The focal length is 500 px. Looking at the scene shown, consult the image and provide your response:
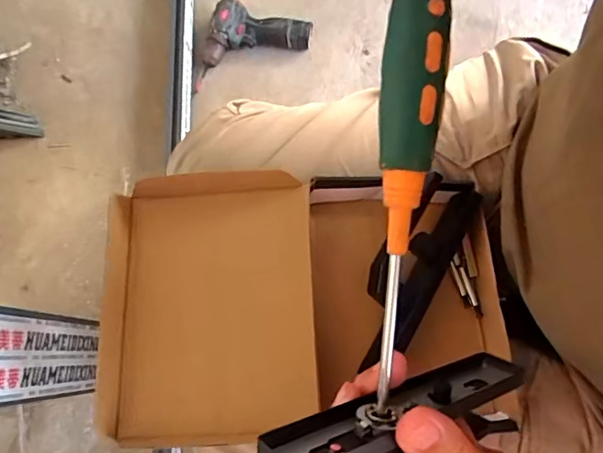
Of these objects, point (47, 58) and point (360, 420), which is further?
point (47, 58)

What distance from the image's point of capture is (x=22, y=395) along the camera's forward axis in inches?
15.85

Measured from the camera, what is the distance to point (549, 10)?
1.061m

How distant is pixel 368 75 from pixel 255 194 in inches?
28.01

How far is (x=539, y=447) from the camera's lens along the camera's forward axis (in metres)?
0.395

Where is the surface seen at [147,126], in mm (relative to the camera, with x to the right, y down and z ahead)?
(-318, -205, 1025)

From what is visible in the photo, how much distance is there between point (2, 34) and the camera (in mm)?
1064

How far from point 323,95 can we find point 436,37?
0.845m

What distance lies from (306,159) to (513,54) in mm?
239

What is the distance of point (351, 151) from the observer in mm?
437

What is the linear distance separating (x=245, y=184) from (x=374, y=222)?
0.387 ft

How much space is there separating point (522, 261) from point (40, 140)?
0.949m

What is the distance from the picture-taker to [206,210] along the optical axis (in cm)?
39.6

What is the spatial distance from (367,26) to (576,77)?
784 millimetres

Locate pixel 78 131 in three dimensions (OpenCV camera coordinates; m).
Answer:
(-0.454, -0.193, 1.012)

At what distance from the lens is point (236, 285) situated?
0.389 metres

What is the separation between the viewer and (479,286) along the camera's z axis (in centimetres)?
41.7

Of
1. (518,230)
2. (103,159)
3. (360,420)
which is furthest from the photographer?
(103,159)

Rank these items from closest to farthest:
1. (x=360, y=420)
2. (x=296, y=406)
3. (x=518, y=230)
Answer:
(x=360, y=420) < (x=296, y=406) < (x=518, y=230)

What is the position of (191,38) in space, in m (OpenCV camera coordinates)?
(-0.224, -0.380, 1.013)

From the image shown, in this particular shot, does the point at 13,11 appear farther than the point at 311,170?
Yes

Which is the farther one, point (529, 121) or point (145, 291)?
point (529, 121)

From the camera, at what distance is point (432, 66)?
214 millimetres
